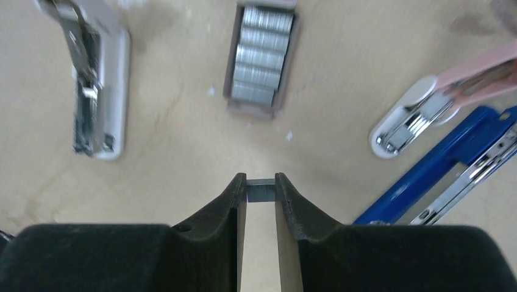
1. find the forward offset of the stapler near (478, 146) from the fingertips along the tool axis
Report lengths in mm.
about 38 mm
2. If the gripper were to line up with the stapler near (478, 146), would it shift left or right?
right
